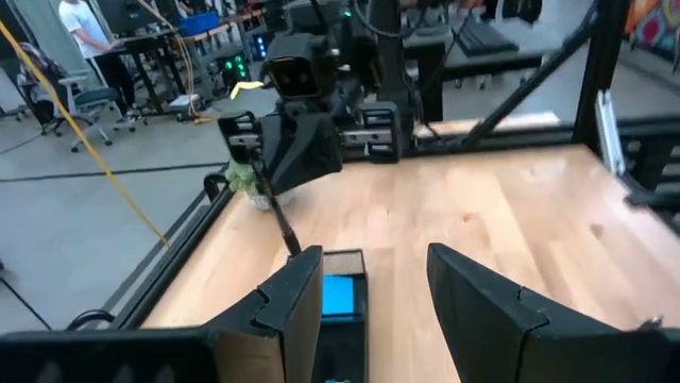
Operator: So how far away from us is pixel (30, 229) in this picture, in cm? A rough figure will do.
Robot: Its depth is about 260 cm.
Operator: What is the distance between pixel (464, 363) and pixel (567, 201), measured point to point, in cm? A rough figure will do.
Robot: Roughly 58 cm.
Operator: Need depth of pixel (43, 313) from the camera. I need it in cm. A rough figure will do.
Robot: 180 cm.
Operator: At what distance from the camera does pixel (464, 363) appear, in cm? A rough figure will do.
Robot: 8 cm or so.
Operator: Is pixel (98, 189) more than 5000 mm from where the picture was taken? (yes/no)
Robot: No.
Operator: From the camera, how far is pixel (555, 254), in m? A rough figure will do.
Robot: That's 0.46 m.
